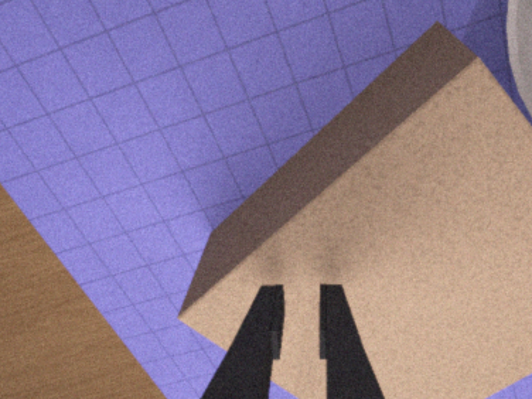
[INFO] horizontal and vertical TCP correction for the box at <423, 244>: 4.4 cm to the right; 1.6 cm up
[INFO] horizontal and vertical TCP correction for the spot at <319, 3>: 0.6 cm to the right; 8.8 cm up
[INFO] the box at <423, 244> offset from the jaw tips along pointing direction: 1.0 cm
